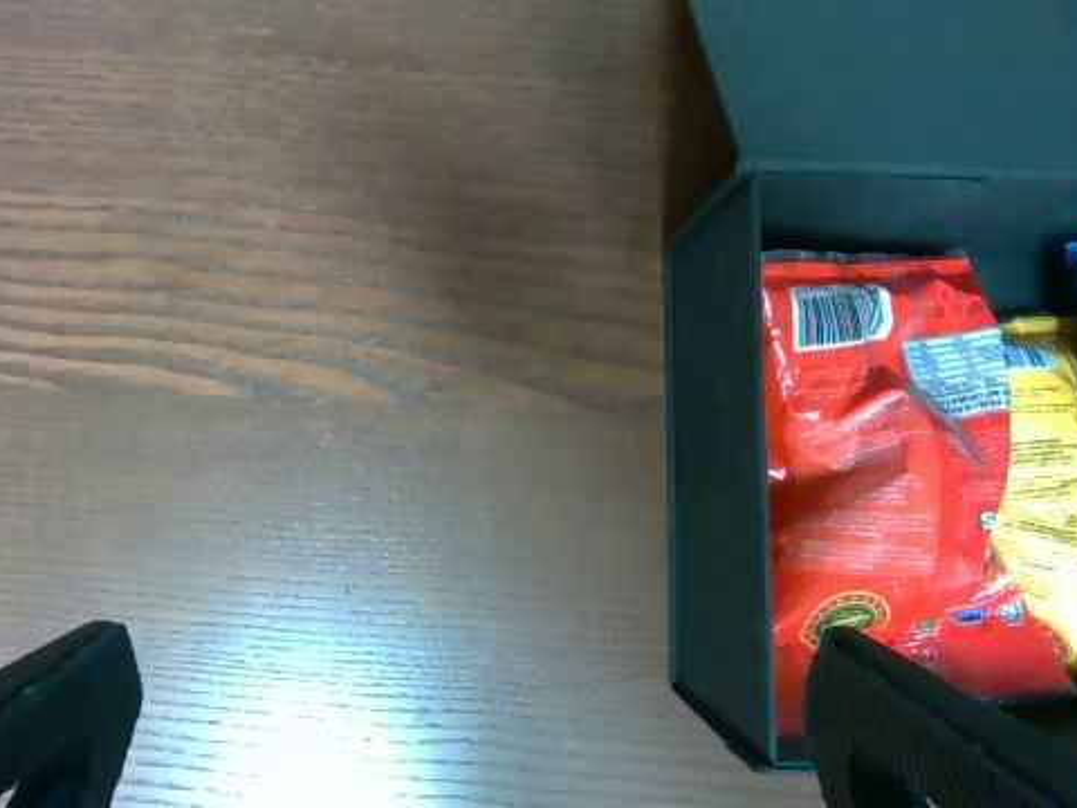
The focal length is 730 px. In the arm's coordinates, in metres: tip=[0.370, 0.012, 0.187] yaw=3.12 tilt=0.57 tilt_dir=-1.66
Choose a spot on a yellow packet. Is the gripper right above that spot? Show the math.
Yellow packet: at (1055, 535)
Spot straight below the gripper: (438, 547)
Gap right in the image ≈ 0.214 m
Gap up in the image ≈ 0.010 m
Image right, in the arm's axes = (cos(yaw), sin(yaw)) = (cos(3.12), sin(3.12)) = (-1.000, 0.022)
Image up, in the arm's axes = (-sin(yaw), cos(yaw)) = (-0.022, -1.000)
Move = gap right · image right + gap up · image up = 0.214 · (-1.000, 0.022) + 0.010 · (-0.022, -1.000) = (-0.214, -0.005) m
New position = tip + move = (0.370, 0.012) + (-0.214, -0.005) = (0.156, 0.007) m
Length of the move = √((-0.214)² + (-0.005)²) = 0.214 m
Lined up (within 0.02 m)? 0.214 ≥ 0.02, so no
